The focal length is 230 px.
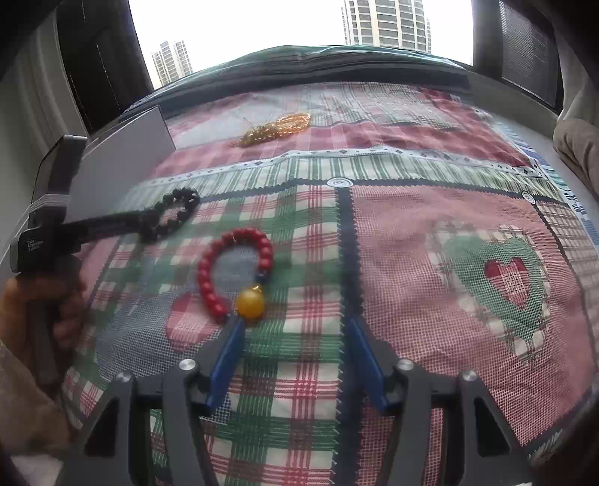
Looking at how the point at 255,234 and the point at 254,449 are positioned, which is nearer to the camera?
the point at 254,449

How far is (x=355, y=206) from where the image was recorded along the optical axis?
172 mm

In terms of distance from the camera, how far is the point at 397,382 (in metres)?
0.067

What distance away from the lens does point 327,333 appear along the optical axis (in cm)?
11.8

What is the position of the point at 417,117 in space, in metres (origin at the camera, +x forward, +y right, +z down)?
(0.296, 0.205, -0.237)

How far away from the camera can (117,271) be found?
0.583ft

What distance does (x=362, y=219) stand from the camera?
0.536 ft

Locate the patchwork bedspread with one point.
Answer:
(431,261)

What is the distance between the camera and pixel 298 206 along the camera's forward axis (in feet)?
0.589

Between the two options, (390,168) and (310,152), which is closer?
(390,168)

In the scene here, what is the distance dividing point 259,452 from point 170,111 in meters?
0.838

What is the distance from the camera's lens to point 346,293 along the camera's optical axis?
131mm

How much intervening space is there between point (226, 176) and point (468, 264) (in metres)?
0.250

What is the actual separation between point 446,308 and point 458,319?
10 millimetres

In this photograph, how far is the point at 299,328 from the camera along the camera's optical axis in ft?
0.403

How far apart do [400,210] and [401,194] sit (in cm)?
2.2

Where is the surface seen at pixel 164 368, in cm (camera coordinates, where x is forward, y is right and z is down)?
(11.1, -8.0, 6.7)
